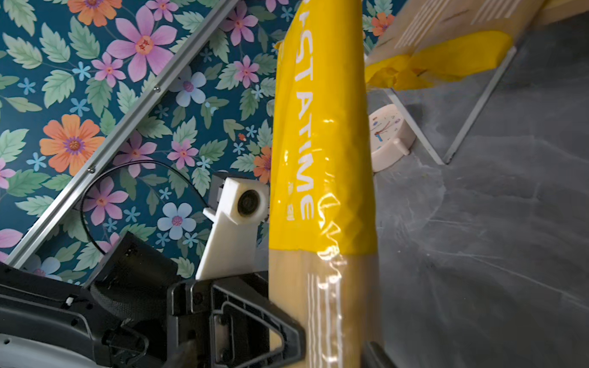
The spot at pixel (123, 182) — depth? Reply in plain English.
Answer:
The spot at pixel (123, 182) has a depth from the camera of 0.630 m.
The spot at pixel (312, 326) — depth? Reply in plain English.
Answer:
The spot at pixel (312, 326) has a depth from the camera of 0.138 m.
The spot at pixel (137, 96) — depth? Reply in plain English.
Answer:
The spot at pixel (137, 96) has a depth from the camera of 0.623 m.
